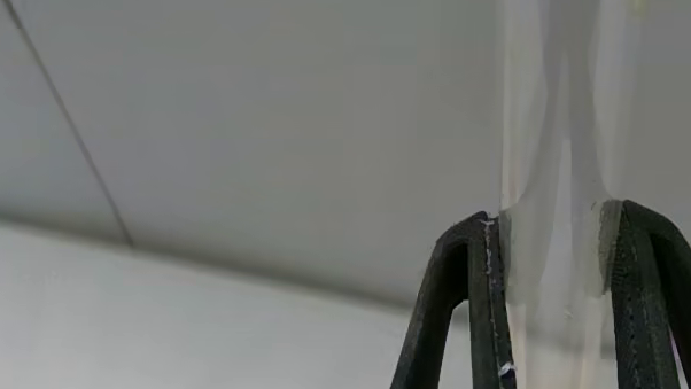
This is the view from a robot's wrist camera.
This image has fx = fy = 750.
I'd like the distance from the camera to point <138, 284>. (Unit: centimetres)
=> 50 cm
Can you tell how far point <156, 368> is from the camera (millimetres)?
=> 443 mm
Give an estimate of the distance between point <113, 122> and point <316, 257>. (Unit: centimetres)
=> 13 cm
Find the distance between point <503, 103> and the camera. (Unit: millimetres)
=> 321 mm
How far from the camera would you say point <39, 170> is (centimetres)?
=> 52 cm
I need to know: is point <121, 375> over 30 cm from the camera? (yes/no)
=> yes
